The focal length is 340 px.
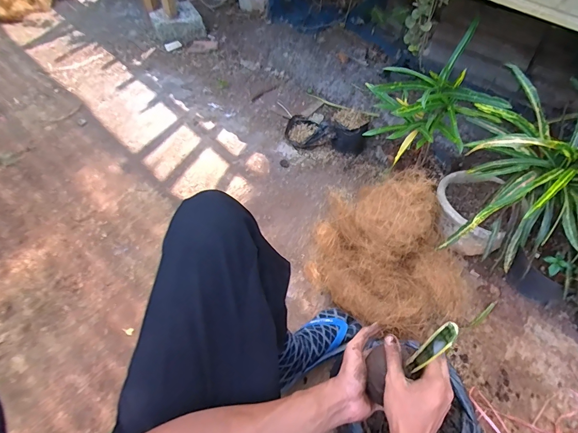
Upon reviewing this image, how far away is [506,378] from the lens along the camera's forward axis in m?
0.725

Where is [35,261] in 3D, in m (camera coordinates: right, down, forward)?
(-0.642, 0.115, 0.909)

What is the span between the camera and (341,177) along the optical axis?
1.057 metres

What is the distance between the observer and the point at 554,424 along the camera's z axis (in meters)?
0.665

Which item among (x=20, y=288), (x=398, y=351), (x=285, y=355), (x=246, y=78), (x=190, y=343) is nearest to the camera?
(x=190, y=343)

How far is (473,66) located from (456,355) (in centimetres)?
105.2

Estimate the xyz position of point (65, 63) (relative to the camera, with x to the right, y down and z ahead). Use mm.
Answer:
(-931, -646, 1490)

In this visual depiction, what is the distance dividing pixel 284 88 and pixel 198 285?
112.3 cm

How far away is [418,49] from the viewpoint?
76.8 cm

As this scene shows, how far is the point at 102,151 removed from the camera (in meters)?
1.155

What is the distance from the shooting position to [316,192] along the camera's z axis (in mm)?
1036

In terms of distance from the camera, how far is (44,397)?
2.394ft

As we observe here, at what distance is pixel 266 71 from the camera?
1.421m

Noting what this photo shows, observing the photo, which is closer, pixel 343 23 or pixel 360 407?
pixel 360 407

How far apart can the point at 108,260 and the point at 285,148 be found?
618 mm

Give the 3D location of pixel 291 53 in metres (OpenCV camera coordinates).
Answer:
(0.017, -0.709, 1.473)

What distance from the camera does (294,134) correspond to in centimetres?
115.8

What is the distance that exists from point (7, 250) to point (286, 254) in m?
0.719

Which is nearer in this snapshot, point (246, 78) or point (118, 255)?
point (118, 255)

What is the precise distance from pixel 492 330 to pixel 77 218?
1130 millimetres

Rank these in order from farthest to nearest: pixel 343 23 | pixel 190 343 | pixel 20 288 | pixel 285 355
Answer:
pixel 343 23, pixel 20 288, pixel 285 355, pixel 190 343

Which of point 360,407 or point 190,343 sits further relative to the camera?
point 360,407

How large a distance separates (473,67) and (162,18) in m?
1.331
